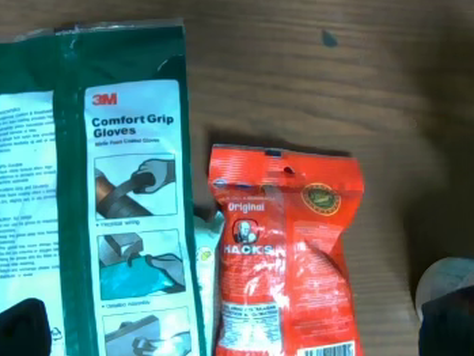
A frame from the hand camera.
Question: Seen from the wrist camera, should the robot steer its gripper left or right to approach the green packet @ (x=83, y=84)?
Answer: Left.

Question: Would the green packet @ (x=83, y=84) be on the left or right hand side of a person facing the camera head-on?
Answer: Right.

